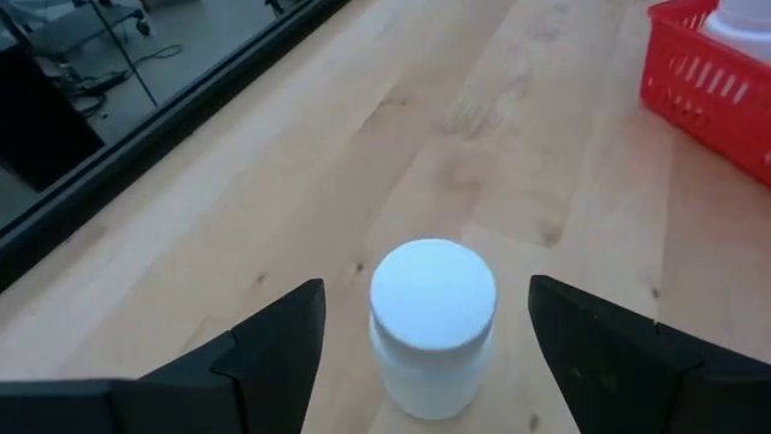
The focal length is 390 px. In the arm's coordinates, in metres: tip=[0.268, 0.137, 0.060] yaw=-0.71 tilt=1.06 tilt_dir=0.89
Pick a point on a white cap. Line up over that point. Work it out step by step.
White cap: pixel (431, 295)
Spot straight below the gripper: (424, 289)
Gap right in the picture ~ 0.002 m
Gap up in the picture ~ -0.002 m
Picture right, in the arm's axes = (cos(yaw), sin(yaw)) = (cos(-0.71), sin(-0.71)) = (0.758, -0.652)
Picture up, in the arm's axes = (-sin(yaw), cos(yaw)) = (0.652, 0.758)
Move = gap right * picture right + gap up * picture up = 0.002 * (0.758, -0.652) + (-0.002) * (0.652, 0.758) = (0.000, -0.003) m
Goal = tip + move = (0.268, 0.137) + (0.000, -0.003) = (0.268, 0.134) m
Length of the move = sqrt(0.000**2 + (-0.003)**2) = 0.003 m
Lined up already (within 0.02 m)? 0.003 < 0.02, so yes
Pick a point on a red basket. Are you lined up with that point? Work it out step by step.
Red basket: pixel (705, 88)
Spot straight below the gripper: (424, 289)
Gap right in the picture ~ 0.163 m
Gap up in the picture ~ 0.136 m
Picture right, in the arm's axes = (cos(yaw), sin(yaw)) = (cos(-0.71), sin(-0.71)) = (0.758, -0.652)
Picture up, in the arm's axes = (-sin(yaw), cos(yaw)) = (0.652, 0.758)
Move = gap right * picture right + gap up * picture up = 0.163 * (0.758, -0.652) + 0.136 * (0.652, 0.758) = (0.212, -0.003) m
Goal = tip + move = (0.268, 0.137) + (0.212, -0.003) = (0.480, 0.134) m
Length of the move = sqrt(0.212**2 + (-0.003)**2) = 0.212 m
Lined up (within 0.02 m)? 0.212 >= 0.02, so no
